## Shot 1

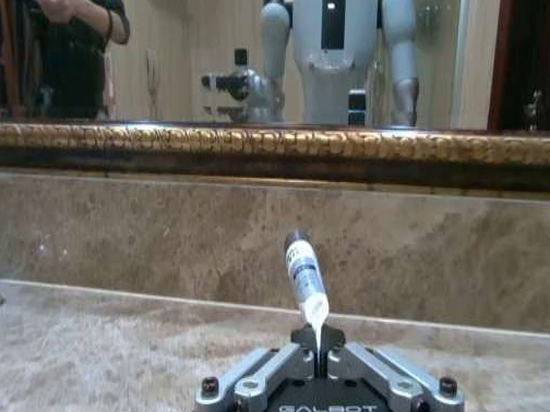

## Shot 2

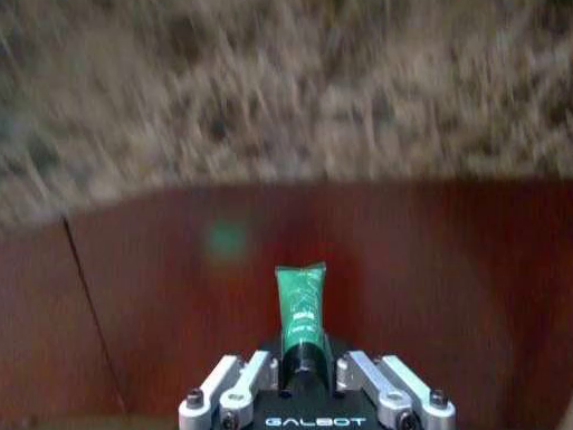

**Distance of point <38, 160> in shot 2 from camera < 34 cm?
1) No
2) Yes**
1

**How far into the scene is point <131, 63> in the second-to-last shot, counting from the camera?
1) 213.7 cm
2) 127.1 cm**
1

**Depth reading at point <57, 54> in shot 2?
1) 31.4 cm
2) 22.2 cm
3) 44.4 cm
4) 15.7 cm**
3

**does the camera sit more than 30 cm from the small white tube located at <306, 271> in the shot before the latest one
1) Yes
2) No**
2

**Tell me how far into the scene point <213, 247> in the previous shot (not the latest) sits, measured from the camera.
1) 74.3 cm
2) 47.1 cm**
2

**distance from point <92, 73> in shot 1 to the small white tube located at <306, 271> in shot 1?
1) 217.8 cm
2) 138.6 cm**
2

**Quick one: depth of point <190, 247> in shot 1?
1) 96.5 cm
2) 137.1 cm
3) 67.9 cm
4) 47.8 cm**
4

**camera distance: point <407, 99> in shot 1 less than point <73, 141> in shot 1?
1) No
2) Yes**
1

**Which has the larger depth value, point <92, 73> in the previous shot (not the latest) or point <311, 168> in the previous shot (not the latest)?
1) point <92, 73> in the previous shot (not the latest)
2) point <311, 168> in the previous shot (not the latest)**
1

